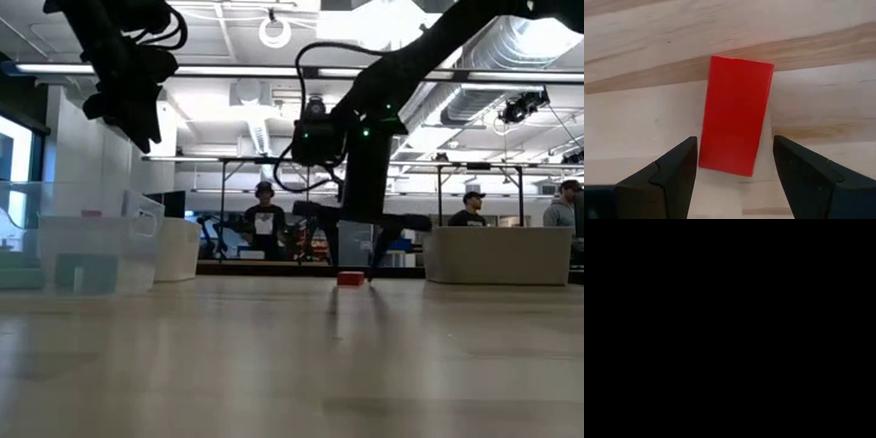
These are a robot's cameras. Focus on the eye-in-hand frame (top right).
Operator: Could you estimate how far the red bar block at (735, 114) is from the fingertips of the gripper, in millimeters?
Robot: 19 mm
